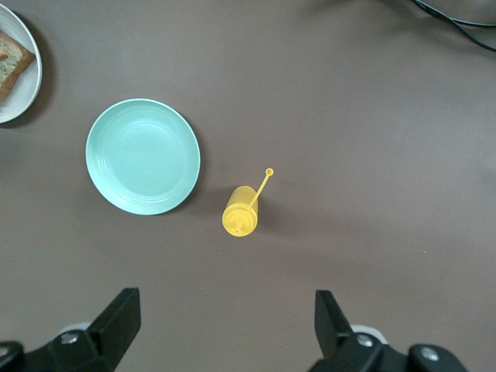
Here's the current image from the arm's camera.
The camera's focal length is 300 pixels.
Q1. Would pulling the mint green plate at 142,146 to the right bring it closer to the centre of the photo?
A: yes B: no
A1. A: yes

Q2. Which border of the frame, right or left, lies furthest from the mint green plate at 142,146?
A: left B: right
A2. B: right

